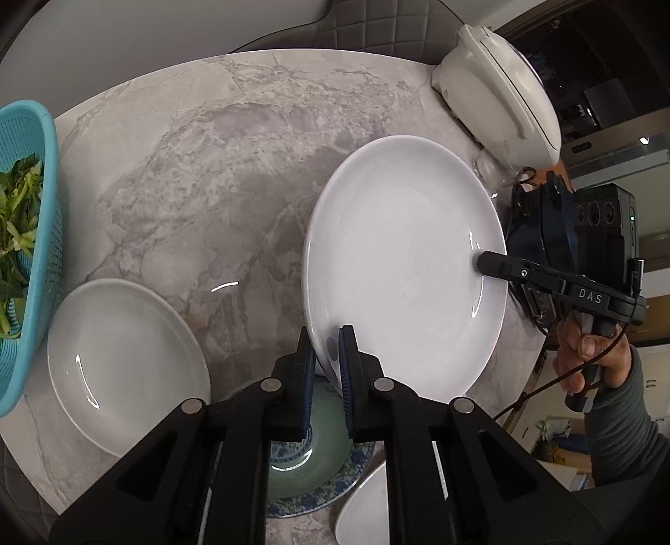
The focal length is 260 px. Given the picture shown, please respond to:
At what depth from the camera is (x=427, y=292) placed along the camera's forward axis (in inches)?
6.11

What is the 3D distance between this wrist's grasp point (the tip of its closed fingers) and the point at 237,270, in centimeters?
10.5

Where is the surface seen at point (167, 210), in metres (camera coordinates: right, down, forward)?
(-0.132, -0.054, 0.176)

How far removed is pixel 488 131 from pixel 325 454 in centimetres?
58.6

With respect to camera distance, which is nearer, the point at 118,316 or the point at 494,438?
the point at 494,438

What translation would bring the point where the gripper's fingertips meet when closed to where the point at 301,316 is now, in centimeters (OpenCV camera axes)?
(-2.3, -0.3, 8.2)

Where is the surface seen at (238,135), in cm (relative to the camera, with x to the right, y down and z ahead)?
(-8.5, -13.3, 20.5)

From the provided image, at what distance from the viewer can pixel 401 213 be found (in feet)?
0.48

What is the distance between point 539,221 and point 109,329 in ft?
2.07

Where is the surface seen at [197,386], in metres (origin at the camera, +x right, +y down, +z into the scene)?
(-0.104, 0.086, 0.172)

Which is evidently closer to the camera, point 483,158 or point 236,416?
point 236,416

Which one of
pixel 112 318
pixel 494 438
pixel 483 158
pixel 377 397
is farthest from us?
pixel 483 158

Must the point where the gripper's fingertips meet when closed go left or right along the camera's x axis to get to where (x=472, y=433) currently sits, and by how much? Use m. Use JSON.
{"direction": "right", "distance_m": 0.036}

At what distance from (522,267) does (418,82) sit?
38.7cm

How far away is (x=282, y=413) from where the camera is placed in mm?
68

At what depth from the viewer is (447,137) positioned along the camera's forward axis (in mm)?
352

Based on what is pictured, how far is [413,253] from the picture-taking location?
15.1cm

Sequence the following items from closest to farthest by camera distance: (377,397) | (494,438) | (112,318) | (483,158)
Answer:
(494,438) → (377,397) → (112,318) → (483,158)

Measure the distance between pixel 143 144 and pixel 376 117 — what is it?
0.27 m

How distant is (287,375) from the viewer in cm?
8.4

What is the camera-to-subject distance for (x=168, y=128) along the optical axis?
0.18 m

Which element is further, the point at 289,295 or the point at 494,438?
the point at 289,295

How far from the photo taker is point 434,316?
15.8 cm

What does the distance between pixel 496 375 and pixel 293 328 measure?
1.339 ft

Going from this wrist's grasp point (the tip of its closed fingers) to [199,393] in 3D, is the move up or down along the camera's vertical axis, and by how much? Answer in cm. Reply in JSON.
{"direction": "down", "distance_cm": 5.7}

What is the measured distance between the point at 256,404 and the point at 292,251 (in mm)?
162

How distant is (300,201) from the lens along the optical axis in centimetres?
22.3
